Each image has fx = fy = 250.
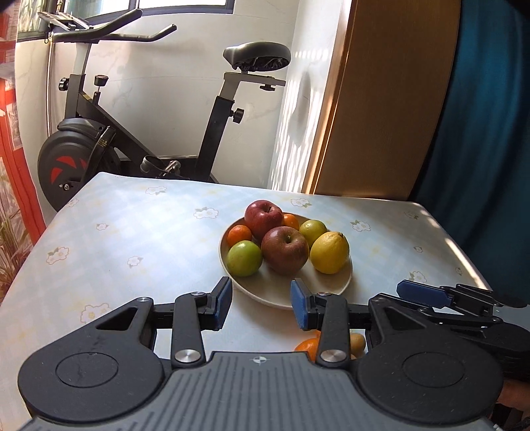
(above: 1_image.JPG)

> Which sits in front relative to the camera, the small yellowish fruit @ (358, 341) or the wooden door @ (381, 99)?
Of the two, the small yellowish fruit @ (358, 341) and the wooden door @ (381, 99), the one nearest the camera is the small yellowish fruit.
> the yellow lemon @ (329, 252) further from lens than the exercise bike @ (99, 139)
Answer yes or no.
no
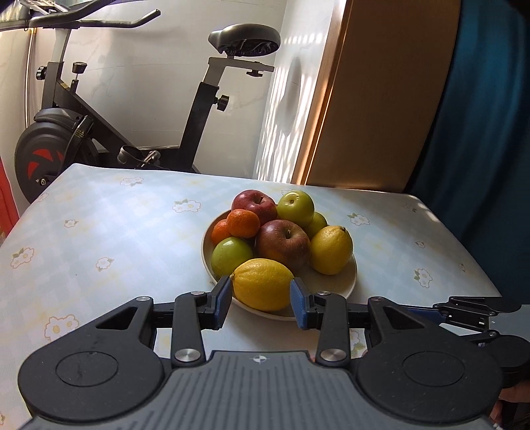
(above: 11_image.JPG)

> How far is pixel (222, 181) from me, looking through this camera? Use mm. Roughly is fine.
Judging by eye, pixel (222, 181) is 465 millimeters from the camera.
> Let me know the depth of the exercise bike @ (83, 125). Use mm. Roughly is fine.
Looking through the camera, the exercise bike @ (83, 125) is about 620 millimeters away.
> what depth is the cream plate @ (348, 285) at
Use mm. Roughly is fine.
Looking through the camera, the cream plate @ (348, 285) is about 281 millimeters away.
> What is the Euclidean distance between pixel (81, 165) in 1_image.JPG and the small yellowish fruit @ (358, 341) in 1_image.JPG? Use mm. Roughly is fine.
Taking depth into account, pixel (81, 165) in 1_image.JPG and the small yellowish fruit @ (358, 341) in 1_image.JPG are 1034 millimeters apart.
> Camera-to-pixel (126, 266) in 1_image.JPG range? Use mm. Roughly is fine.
In camera coordinates, pixel (126, 266) in 1_image.JPG has a depth of 317 millimeters.
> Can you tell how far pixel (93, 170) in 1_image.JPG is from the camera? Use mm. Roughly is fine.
The distance from the camera to pixel (93, 170) in 1_image.JPG comes out to 763 millimeters.
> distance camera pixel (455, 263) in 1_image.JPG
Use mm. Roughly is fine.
Seen from the camera, pixel (455, 263) in 1_image.JPG lies at a depth of 420 millimeters.
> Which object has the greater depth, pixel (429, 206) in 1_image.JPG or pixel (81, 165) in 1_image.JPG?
Out of pixel (429, 206) in 1_image.JPG and pixel (81, 165) in 1_image.JPG, the one further from the camera is pixel (81, 165) in 1_image.JPG.
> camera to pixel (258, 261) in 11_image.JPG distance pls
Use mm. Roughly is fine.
Judging by eye, pixel (258, 261) in 11_image.JPG is 234 millimeters from the camera.
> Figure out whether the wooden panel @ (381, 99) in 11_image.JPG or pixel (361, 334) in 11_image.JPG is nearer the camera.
Of pixel (361, 334) in 11_image.JPG and the wooden panel @ (381, 99) in 11_image.JPG, the shallower in depth is pixel (361, 334) in 11_image.JPG.
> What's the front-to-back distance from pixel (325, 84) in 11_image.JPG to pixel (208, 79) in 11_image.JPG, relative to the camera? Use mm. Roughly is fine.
The depth of pixel (208, 79) in 11_image.JPG minus the depth of pixel (325, 84) in 11_image.JPG comes out to 220 millimeters.
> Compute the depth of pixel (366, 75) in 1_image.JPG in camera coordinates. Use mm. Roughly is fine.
The distance from the camera to pixel (366, 75) in 1_image.JPG comes out to 426 millimeters.
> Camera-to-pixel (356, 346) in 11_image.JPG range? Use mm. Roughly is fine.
Judging by eye, pixel (356, 346) in 11_image.JPG is 234 millimeters from the camera.
